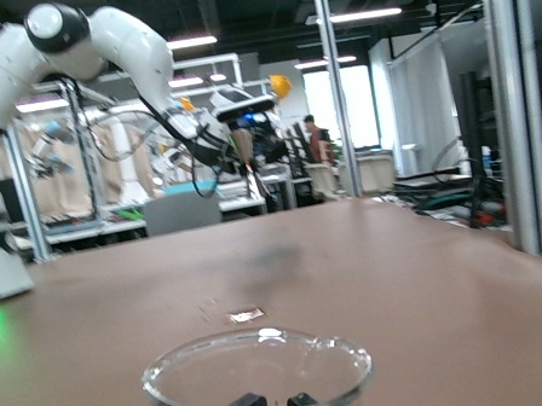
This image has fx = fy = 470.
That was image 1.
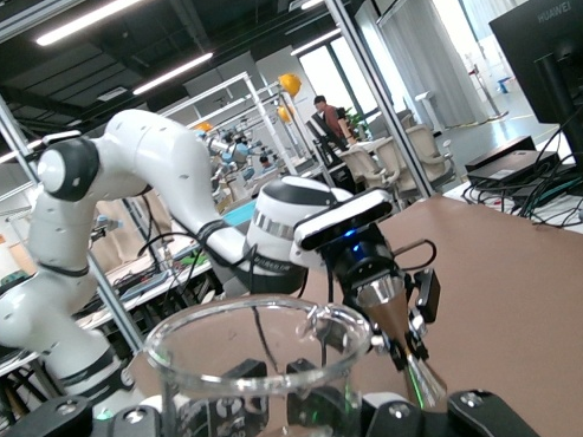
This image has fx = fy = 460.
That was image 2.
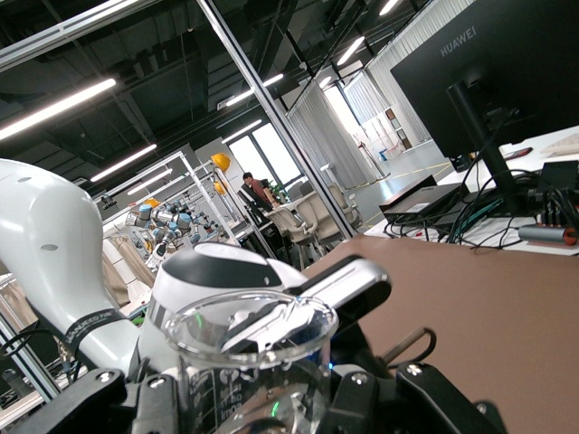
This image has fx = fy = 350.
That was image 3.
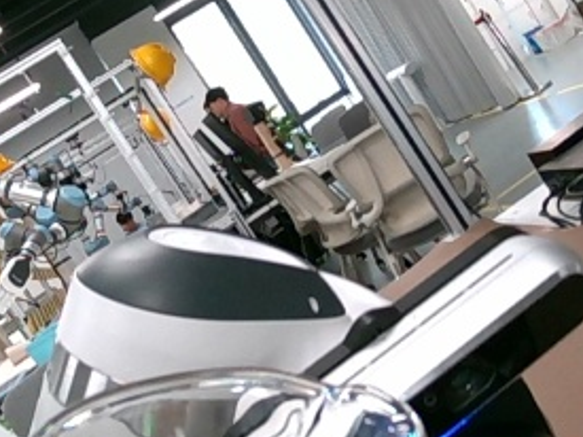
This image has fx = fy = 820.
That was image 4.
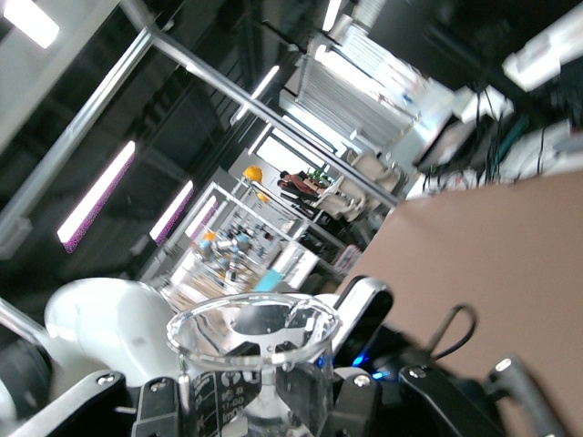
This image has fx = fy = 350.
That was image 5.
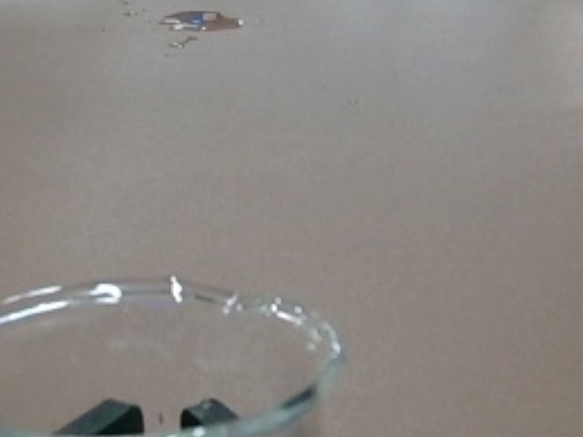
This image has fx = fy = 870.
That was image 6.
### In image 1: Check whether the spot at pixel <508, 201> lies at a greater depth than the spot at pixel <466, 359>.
Yes

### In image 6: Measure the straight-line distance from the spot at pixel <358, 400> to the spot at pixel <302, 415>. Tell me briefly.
About 124 mm, straight-line.

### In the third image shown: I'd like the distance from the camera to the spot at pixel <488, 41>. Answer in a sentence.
That's 717 mm.

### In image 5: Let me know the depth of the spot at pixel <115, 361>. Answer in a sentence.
Its depth is about 427 mm.

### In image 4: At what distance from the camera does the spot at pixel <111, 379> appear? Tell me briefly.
Looks like 268 mm.

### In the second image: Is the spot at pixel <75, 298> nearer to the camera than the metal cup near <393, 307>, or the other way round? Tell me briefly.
Going with the metal cup near <393, 307>.

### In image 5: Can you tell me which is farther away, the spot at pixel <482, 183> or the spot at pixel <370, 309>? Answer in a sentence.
The spot at pixel <482, 183> is farther.

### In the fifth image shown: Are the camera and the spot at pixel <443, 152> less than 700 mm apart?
No

